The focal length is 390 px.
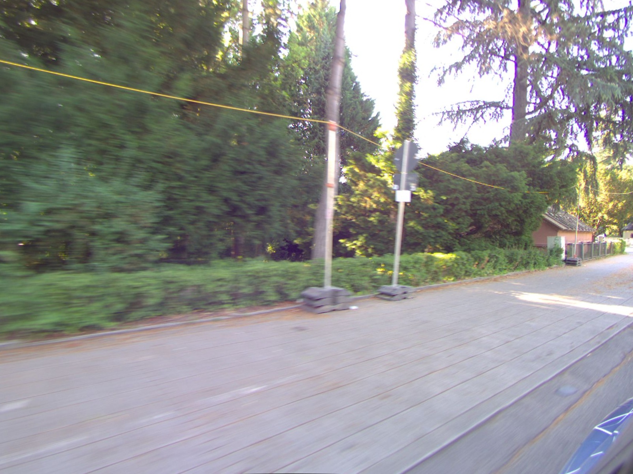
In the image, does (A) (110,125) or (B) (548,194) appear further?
(B) (548,194)

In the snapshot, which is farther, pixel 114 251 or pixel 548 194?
pixel 548 194

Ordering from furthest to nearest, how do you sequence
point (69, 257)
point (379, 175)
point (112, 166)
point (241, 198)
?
point (379, 175), point (241, 198), point (112, 166), point (69, 257)

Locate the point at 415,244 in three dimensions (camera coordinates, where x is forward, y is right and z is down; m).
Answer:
(12.40, 3.06, 0.23)

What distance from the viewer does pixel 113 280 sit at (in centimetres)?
468

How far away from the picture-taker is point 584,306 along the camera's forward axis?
7.82 meters

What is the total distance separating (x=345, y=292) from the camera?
7.71 m

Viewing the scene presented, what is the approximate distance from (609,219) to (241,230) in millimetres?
34719

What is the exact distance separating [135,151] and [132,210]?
83 cm

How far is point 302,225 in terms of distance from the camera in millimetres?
12324

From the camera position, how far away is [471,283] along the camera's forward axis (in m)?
9.94

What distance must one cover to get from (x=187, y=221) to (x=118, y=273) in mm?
1947

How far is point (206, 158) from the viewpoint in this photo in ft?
23.4

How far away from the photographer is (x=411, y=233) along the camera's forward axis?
39.7 feet

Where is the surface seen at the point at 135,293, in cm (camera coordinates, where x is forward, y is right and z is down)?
(487, -231, 70)

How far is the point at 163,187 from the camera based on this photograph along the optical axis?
6521 millimetres

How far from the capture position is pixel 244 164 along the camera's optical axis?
721cm

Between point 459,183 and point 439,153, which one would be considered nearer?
point 459,183

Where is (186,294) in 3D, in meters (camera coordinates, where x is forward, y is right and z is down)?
(6.17, -2.09, 0.88)

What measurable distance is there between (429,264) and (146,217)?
21.5 ft

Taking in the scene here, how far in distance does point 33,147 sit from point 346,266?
17.8 feet

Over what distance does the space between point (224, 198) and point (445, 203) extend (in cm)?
697

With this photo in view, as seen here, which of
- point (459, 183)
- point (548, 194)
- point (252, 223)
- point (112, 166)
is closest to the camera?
point (112, 166)
